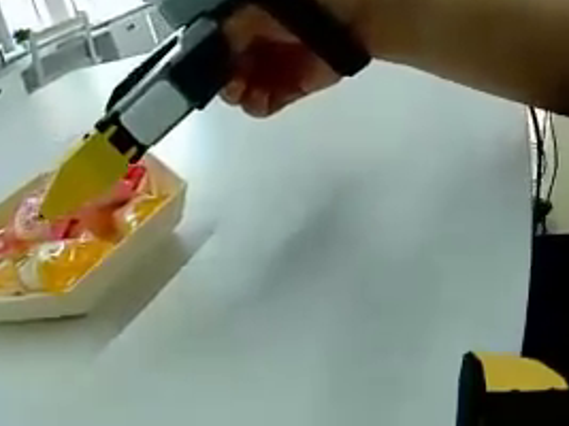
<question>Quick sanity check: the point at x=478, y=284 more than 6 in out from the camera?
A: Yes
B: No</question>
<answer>A</answer>
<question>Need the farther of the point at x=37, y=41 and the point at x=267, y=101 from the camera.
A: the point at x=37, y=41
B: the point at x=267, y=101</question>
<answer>A</answer>
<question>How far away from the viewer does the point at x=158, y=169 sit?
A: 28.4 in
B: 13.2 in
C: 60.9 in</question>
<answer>B</answer>
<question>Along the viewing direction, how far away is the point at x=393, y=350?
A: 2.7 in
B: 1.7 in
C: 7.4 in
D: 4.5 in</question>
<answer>C</answer>
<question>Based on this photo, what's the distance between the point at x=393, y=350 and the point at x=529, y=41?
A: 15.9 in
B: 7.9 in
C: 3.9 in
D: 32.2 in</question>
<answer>B</answer>
